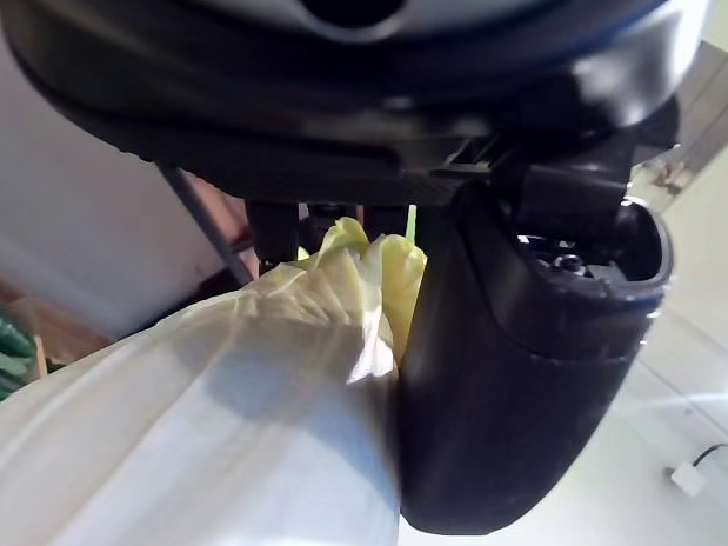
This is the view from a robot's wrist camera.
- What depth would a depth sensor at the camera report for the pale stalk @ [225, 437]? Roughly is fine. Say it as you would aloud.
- six centimetres
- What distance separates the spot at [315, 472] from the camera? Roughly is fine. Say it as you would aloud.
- six centimetres
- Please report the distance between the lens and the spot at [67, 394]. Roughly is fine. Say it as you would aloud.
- six centimetres
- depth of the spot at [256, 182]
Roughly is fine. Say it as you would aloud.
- seven centimetres
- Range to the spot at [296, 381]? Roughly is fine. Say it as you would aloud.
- seven centimetres
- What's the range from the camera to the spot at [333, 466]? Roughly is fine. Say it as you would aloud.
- six centimetres
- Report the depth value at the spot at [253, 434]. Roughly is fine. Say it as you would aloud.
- six centimetres
